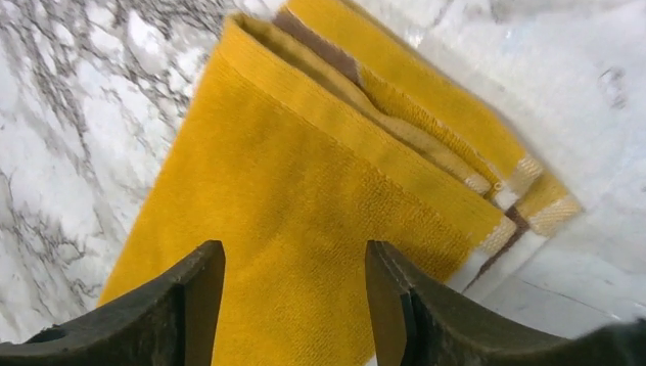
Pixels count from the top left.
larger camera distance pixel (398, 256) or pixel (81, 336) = pixel (398, 256)
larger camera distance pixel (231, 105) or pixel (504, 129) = pixel (231, 105)
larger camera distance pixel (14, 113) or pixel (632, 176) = pixel (14, 113)
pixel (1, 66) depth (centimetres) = 31
